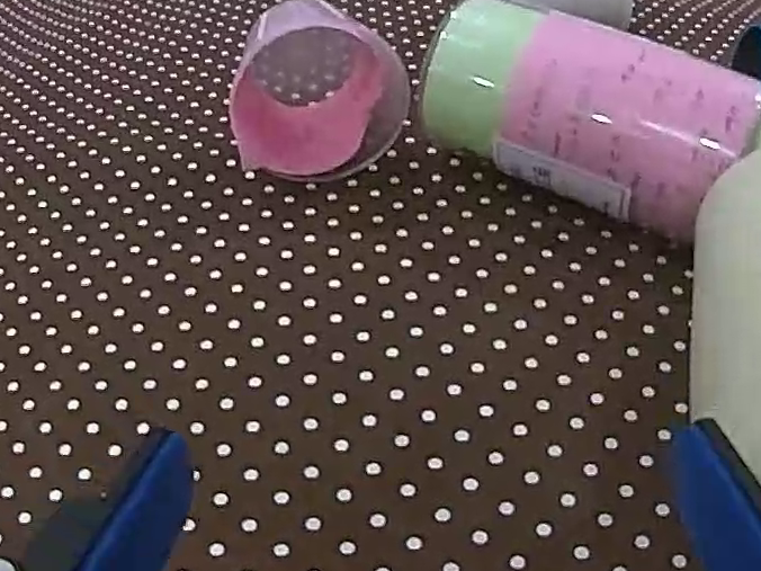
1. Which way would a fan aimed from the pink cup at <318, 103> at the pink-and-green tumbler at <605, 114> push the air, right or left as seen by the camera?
right
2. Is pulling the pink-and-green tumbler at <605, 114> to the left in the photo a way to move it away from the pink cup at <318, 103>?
no
